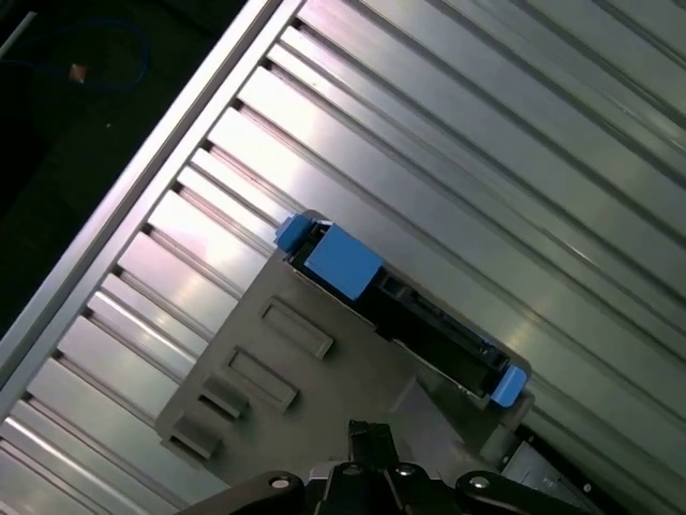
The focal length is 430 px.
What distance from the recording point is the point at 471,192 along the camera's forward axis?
12.99 inches

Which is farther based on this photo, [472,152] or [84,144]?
[84,144]

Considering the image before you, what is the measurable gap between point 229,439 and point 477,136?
0.299 meters

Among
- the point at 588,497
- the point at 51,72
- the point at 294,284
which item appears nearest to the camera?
the point at 588,497

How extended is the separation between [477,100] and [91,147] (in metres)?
1.043

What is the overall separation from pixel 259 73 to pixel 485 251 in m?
0.222

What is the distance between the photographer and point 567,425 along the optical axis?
0.333 meters

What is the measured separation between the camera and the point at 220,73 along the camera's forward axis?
12.81 inches

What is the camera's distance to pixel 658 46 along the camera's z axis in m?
0.332

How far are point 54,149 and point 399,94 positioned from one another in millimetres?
1064

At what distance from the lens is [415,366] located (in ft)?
1.054

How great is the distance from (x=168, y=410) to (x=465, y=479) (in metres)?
0.271

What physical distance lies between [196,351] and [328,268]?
0.646 feet

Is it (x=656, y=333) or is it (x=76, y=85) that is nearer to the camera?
(x=656, y=333)

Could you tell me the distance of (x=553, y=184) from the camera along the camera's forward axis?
0.331m

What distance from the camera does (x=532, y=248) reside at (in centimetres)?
33.1

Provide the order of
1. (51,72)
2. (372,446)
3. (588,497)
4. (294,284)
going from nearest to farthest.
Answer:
(372,446) → (588,497) → (294,284) → (51,72)

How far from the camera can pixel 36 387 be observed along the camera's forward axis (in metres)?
0.320

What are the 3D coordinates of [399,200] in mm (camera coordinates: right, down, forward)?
(43, -49, 328)

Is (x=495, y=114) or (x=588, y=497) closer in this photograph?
(x=588, y=497)

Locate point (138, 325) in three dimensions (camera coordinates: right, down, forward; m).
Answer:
(-0.157, 0.048, 0.323)

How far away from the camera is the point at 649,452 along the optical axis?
1.097ft

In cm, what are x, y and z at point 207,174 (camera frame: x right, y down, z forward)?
(-10.5, -6.8, 32.5)
